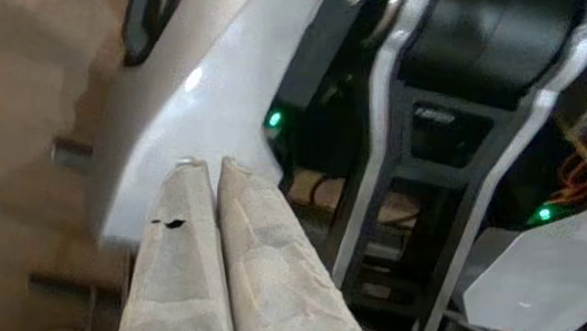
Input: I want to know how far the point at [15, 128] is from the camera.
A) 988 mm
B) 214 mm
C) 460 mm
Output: A
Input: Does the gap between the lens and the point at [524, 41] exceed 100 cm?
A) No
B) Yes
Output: A
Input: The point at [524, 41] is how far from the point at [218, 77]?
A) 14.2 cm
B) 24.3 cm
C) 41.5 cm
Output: B
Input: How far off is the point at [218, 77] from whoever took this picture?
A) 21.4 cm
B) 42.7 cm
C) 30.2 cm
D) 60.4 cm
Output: D
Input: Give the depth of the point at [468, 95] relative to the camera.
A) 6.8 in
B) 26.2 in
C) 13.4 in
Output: B
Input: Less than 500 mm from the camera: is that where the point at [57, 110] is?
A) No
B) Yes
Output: A
